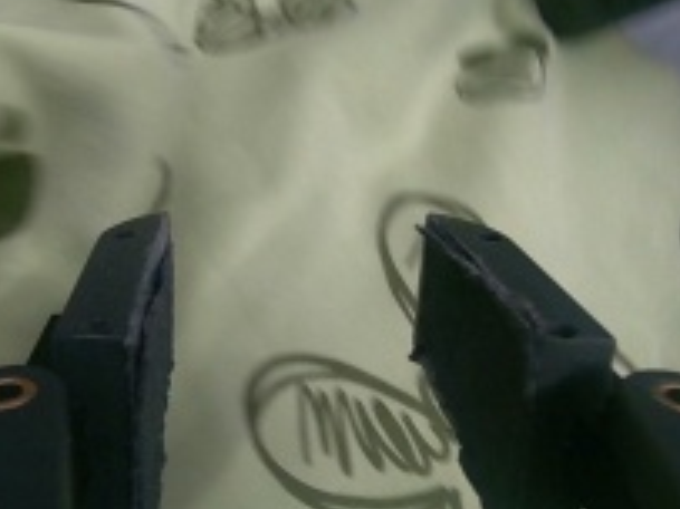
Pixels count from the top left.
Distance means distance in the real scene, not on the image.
How long would a straight line from point (276, 463) to point (427, 490) be? A rough figure will do.
30 millimeters
What distance is point (58, 503) from the camera at? A rough figure will do.
54 millimeters
Point (453, 192) — depth? A rough figure will do.
184 millimeters
